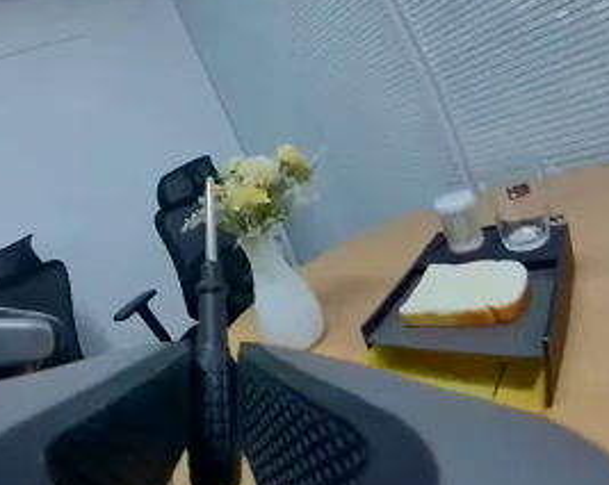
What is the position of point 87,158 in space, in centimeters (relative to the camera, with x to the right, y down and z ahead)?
(-112.1, -41.9, 151.9)

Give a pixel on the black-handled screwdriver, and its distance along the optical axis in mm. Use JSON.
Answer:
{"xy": [213, 367], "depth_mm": 111}

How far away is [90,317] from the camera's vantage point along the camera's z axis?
1.531 meters

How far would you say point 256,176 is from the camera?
511 mm

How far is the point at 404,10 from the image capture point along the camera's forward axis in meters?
0.896

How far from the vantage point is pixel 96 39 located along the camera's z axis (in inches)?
59.98

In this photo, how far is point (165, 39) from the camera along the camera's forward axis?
5.778ft

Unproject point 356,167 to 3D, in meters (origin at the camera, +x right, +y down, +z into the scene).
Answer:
(0.213, -0.293, 1.365)

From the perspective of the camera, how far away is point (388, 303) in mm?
467

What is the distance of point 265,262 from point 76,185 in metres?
1.476

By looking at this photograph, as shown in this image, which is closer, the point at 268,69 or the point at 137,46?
the point at 268,69

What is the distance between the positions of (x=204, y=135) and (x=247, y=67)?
560 mm

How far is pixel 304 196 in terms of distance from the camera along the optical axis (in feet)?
1.775

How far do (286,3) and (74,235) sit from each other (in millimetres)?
1484

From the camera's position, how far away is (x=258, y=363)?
103 mm

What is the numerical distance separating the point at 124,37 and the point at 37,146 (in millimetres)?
860

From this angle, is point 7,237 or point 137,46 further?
point 137,46
